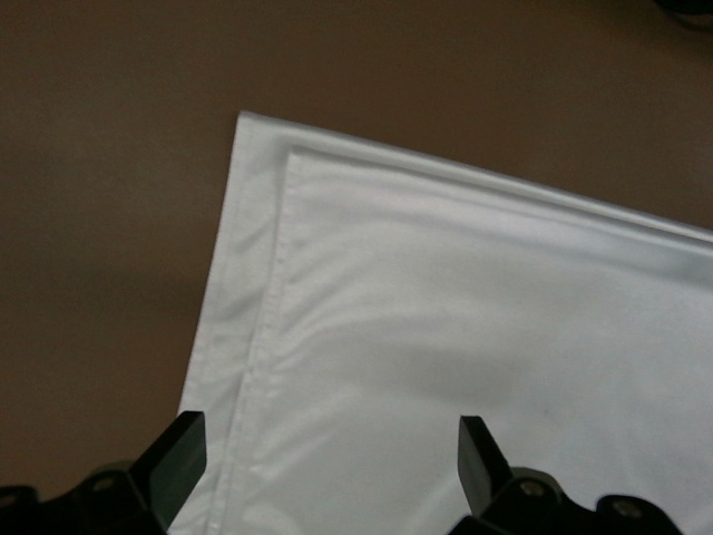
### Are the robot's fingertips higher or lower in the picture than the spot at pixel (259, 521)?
Higher

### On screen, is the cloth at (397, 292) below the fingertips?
No

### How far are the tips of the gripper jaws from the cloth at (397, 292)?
Approx. 0.18 m

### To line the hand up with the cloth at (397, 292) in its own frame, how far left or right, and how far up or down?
Right by 0.04 m / up by 0.03 m

